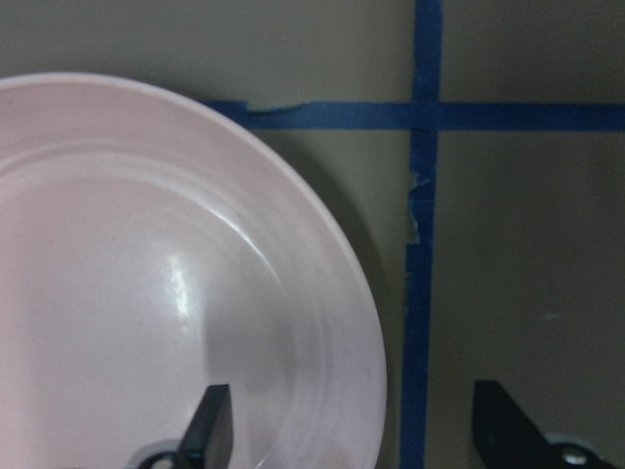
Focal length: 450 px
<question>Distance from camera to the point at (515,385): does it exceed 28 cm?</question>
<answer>Nope.</answer>
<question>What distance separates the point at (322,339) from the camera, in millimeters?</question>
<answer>178 mm.</answer>
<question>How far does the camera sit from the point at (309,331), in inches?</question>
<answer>7.0 in.</answer>
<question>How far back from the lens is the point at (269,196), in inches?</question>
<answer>6.4 in.</answer>
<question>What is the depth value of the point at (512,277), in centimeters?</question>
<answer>17.6 cm.</answer>
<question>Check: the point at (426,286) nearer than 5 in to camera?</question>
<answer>Nope.</answer>
